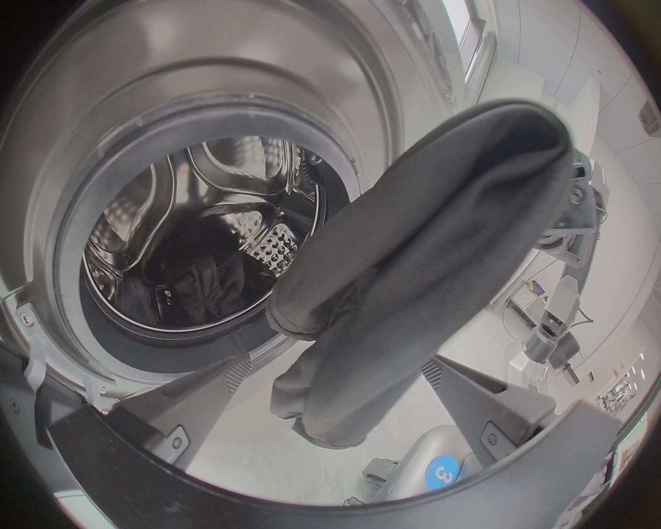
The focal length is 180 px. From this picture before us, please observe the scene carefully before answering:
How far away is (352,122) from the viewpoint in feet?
0.401

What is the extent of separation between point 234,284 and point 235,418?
0.399m

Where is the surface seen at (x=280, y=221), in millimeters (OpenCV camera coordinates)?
(-141, -123, 494)

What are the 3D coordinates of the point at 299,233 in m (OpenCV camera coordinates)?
(-0.080, -0.083, 0.462)

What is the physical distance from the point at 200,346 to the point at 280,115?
11.97 inches

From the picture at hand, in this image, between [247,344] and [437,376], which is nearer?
[437,376]

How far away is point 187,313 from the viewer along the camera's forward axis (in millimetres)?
252

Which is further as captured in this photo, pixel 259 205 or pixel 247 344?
pixel 259 205

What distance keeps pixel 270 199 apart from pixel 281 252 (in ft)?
0.489

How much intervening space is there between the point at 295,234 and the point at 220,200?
0.671 ft

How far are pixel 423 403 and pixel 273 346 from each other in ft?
2.211

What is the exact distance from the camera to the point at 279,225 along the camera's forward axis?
49.5 centimetres

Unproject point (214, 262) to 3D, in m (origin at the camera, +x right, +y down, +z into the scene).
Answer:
(-0.208, -0.004, 0.288)

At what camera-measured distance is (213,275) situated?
27.6 centimetres

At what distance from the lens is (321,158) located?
12.2 centimetres

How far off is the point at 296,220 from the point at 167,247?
311 millimetres

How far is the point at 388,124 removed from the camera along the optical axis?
141 millimetres

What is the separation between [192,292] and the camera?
25.1 cm

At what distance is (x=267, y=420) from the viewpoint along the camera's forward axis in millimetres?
387

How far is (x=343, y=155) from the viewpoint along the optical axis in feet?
0.436

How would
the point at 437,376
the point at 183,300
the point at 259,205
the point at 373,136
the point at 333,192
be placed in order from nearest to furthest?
the point at 437,376, the point at 373,136, the point at 333,192, the point at 183,300, the point at 259,205

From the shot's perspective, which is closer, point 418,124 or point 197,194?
point 418,124

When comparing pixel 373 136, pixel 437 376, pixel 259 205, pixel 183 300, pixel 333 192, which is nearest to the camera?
pixel 437 376
